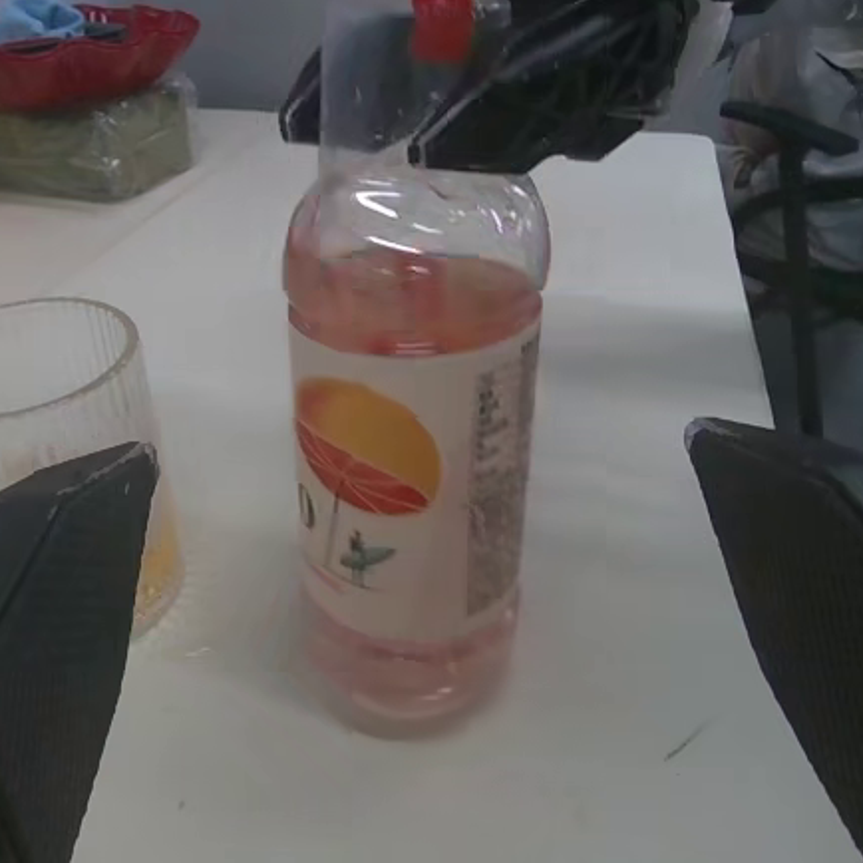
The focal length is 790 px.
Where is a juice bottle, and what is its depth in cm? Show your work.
Location: (416, 267)
Edge pixels: (291, 321), (537, 321)
Size in pixels = 537 - 291 = 246 px
Actual size ≈ 5.4 cm
Distance from the camera = focal length × actual size / size in pixels = 790 × 5.4 / 246 = 17.3 cm
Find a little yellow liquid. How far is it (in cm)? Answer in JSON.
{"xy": [372, 305], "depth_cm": 16.2}
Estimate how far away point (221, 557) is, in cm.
28.0
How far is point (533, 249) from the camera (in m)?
0.167
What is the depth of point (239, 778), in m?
0.209
